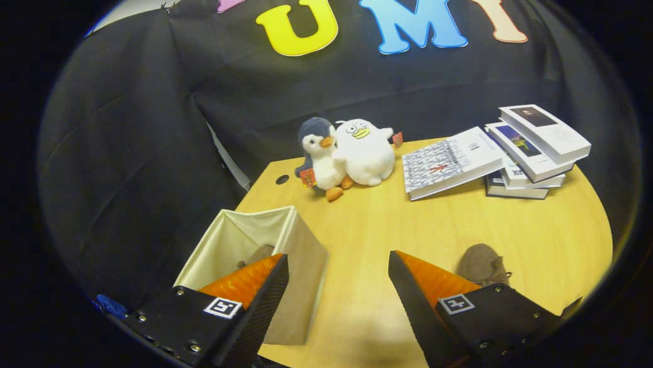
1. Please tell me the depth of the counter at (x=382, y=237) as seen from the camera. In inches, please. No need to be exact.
around 16 in
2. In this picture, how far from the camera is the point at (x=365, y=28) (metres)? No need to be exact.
around 0.51 m
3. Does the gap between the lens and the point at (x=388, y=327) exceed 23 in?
no
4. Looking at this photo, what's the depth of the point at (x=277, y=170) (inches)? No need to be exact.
around 32 in
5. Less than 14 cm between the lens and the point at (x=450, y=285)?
yes
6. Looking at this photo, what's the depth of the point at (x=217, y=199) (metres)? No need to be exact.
around 0.96 m
